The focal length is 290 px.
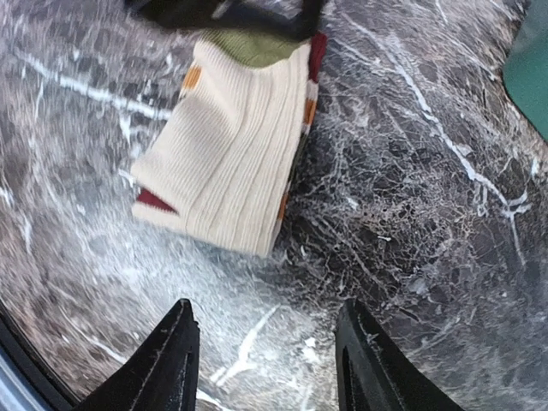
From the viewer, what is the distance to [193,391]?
6.9 cm

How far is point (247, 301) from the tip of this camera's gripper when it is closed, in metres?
0.094

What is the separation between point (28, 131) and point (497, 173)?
0.368 m

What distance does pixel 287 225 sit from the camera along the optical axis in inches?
6.70

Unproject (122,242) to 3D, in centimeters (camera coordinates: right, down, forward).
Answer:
(-9.4, 2.4, 17.7)

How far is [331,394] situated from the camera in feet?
0.534

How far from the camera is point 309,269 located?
0.168 metres

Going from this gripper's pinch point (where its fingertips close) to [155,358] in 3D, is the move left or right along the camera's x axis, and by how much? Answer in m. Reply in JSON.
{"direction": "left", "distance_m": 0.023}

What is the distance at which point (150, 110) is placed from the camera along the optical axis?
0.180 meters

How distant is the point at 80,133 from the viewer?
183mm

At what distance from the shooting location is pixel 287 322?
16.7 centimetres

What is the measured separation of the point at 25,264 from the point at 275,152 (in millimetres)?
219

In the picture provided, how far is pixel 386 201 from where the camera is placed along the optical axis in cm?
16.7

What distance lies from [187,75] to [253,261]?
0.125 m

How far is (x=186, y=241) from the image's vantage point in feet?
0.570

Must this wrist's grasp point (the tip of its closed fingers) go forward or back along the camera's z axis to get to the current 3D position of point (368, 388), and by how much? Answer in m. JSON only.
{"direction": "back", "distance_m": 0.026}

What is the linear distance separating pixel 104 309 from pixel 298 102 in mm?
184

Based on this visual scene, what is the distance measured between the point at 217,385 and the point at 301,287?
3.49 inches

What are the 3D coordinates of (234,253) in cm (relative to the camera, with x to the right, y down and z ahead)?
(-1.9, 2.8, 17.1)

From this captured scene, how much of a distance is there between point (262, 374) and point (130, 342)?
0.092 metres

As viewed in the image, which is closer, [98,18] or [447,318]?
[447,318]

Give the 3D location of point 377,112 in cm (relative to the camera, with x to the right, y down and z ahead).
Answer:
(7.0, -5.9, 17.0)

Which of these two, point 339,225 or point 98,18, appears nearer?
point 339,225

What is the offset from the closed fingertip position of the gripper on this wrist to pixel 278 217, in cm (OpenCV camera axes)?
(0.5, -2.4, 5.9)
